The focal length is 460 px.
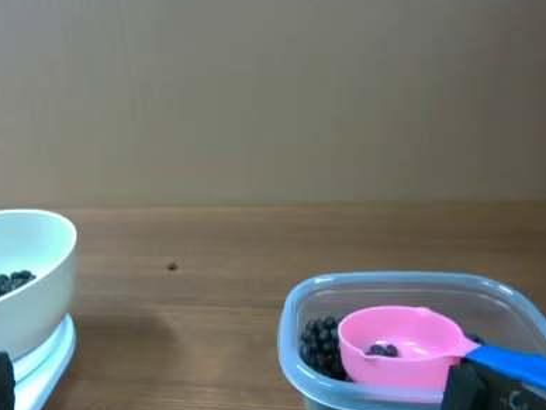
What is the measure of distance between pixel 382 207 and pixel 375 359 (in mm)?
375

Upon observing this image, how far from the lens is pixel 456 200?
2.060ft

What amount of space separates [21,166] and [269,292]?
43.0cm

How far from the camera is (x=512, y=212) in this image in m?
0.592

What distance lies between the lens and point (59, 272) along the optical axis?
1.009 feet

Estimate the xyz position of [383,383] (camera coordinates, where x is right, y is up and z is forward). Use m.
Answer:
(0.060, -0.099, 0.254)

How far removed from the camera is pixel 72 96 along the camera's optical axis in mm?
589

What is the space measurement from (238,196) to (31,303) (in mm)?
370

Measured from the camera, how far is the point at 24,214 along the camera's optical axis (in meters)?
0.374

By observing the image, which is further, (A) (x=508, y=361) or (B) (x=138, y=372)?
(B) (x=138, y=372)

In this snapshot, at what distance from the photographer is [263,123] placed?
1.952 feet

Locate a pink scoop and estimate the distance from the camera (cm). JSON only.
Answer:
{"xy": [403, 344], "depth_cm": 31.4}

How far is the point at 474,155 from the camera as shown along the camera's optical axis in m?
0.601

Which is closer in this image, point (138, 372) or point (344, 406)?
point (344, 406)

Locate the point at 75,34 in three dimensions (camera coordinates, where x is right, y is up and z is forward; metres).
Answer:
(-0.248, 0.213, 0.556)

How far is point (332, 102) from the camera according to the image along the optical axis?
580mm

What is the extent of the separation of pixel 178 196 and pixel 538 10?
487 millimetres

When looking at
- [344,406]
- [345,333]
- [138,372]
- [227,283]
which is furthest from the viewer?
[227,283]
